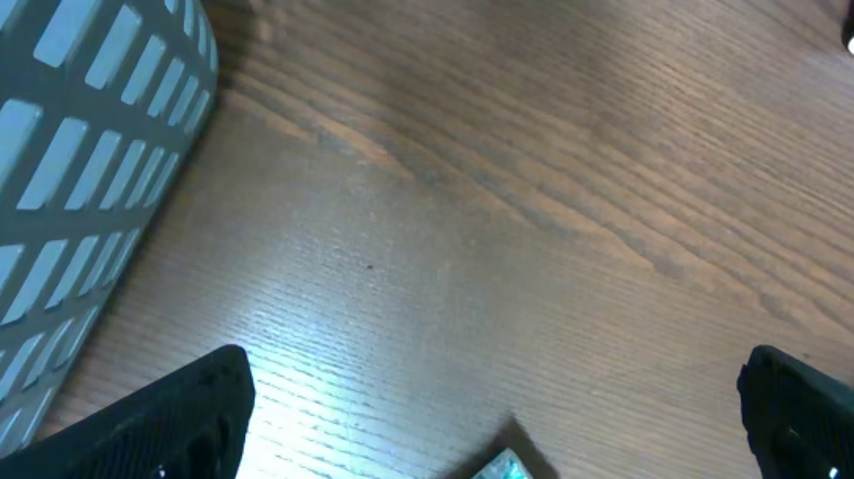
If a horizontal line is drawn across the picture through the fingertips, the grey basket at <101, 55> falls above it.
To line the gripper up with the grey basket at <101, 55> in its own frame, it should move 103 mm to the left and 47 mm up.
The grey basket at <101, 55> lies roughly 130 mm from the fingertips.
